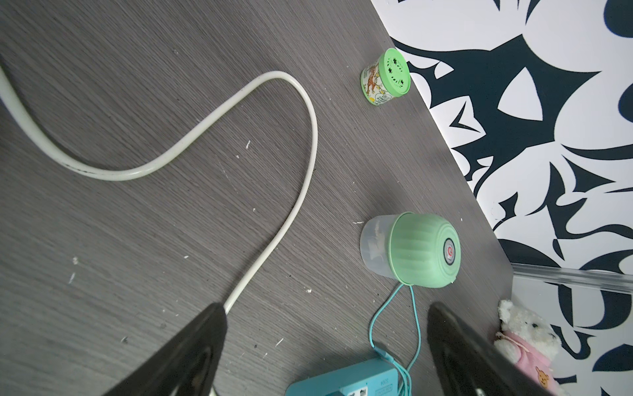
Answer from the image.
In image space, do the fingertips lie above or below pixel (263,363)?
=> above
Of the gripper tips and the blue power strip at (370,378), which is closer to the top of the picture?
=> the gripper tips
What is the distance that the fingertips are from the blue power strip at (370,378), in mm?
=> 252 mm
